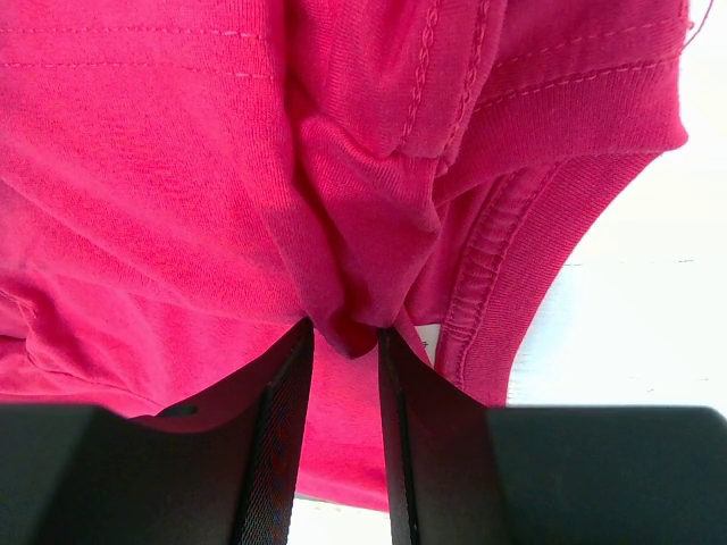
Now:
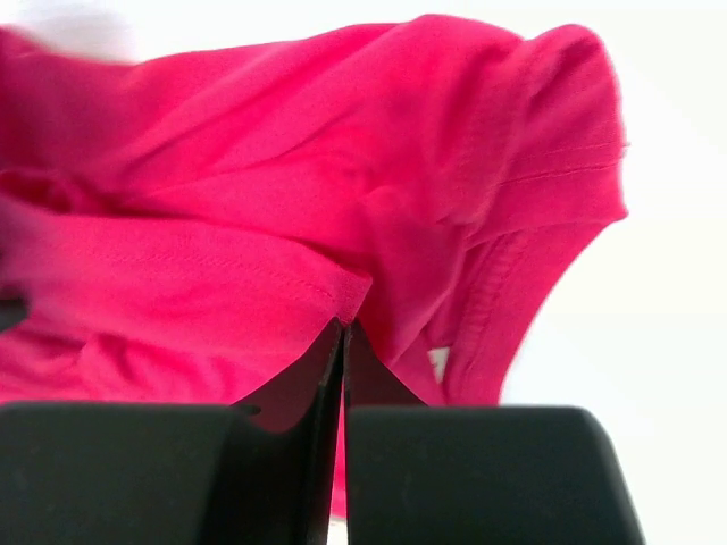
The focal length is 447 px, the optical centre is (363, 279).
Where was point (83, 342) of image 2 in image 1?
[21, 335]
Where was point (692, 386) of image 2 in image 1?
out of view
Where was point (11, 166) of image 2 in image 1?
out of view
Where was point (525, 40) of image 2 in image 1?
out of view
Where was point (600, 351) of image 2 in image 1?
[625, 309]
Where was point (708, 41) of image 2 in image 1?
out of view
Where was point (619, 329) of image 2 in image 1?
[649, 280]
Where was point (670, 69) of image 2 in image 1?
out of view
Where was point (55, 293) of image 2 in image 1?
out of view
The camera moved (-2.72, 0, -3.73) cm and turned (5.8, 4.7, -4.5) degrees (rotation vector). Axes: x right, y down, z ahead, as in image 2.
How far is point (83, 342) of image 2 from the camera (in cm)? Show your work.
Match in image 1: (21, 335)
Lens distortion: small
Corrected for the turn = (21, 335) rotated by (-5.8, -4.7, 4.5) degrees = (-53, 356)
Parallax in x = -53 - 83 = -136 px
Pixels from centre = -53 - 363 = -416 px
Depth = (focal length × move right - pixels from centre × move ahead) / parallax = (447 × (-2.72) - (-416) × (-3.73)) / (-136) = (-1215.84 - 1551.68) / (-136) = -2767.52 / (-136) = 20.3 cm
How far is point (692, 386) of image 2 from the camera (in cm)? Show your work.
Match in image 1: out of view, so can't triangulate
Estimated depth ≈ 17.6 cm
